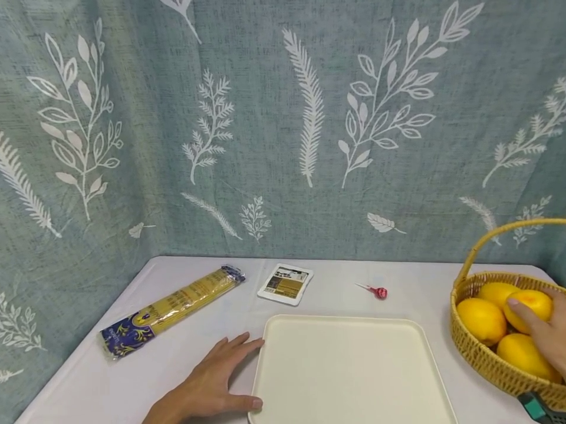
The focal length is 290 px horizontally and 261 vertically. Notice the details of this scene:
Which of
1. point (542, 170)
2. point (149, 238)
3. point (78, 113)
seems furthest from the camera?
point (149, 238)

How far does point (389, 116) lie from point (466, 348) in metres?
0.475

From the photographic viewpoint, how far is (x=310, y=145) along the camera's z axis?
0.575 metres

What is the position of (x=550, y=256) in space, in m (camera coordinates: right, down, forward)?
(0.641, 0.118, 0.678)

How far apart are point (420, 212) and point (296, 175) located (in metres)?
0.299

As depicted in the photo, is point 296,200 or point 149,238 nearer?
point 296,200

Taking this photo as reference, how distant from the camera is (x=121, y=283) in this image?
683 mm

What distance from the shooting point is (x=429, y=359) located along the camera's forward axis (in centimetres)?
48.9

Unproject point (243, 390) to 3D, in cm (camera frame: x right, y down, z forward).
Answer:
(-6.2, 31.7, 47.0)

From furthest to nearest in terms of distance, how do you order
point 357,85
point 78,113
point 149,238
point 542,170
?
point 149,238
point 542,170
point 357,85
point 78,113

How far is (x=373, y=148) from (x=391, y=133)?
46mm

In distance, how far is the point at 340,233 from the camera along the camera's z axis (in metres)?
0.701

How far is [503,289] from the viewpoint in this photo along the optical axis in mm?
523

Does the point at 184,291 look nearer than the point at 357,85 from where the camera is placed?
No

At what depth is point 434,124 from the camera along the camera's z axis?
0.537m

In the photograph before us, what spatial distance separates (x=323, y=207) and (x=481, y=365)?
418 millimetres

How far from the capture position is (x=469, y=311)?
0.507 metres

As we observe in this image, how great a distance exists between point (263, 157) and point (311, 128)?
11.6 cm

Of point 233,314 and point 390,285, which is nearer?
point 233,314

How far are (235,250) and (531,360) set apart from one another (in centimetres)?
61.4

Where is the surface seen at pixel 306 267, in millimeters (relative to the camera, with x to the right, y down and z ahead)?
(60, 152, 724)

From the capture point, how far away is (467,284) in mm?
567

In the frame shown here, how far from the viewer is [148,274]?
735 mm
